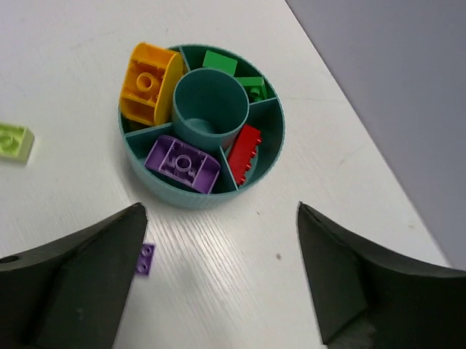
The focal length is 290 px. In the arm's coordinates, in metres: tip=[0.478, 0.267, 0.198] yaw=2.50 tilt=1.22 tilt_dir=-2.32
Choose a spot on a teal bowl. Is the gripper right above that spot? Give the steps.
Teal bowl: pixel (191, 197)
Spot straight below the gripper: (181, 242)
Offset right in the picture ≈ -0.004 m
Offset up in the picture ≈ 0.030 m
Picture right, in the arm's axes = (cos(yaw), sin(yaw)) = (cos(2.50), sin(2.50)) = (-0.801, 0.598)
Picture up, in the arm's axes = (-sin(yaw), cos(yaw)) = (-0.598, -0.801)
Move = offset right × picture right + offset up × picture up = -0.004 × (-0.801, 0.598) + 0.030 × (-0.598, -0.801) = (-0.015, -0.026) m
Target = tip + move = (0.478, 0.267) + (-0.015, -0.026) = (0.463, 0.241) m
Distance to move = √((-0.015)² + (-0.026)²) = 0.030 m
Lined up (within 0.02 m)? 0.030 ≥ 0.02, so no
